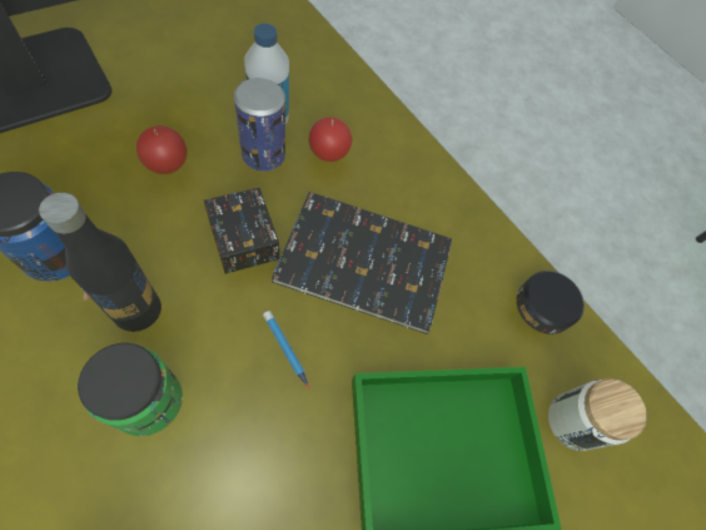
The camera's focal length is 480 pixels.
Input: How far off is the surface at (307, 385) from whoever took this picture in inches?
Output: about 23.1 inches
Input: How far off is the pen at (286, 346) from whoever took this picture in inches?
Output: about 23.7 inches
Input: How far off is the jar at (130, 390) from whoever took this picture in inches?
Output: about 18.2 inches
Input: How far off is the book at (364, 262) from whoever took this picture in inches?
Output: about 26.3 inches
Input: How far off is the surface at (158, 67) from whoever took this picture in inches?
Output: about 31.4 inches
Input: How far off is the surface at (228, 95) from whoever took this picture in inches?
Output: about 31.0 inches
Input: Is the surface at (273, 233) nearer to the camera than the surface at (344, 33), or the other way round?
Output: the surface at (273, 233)
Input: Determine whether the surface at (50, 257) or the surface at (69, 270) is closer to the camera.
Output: the surface at (69, 270)
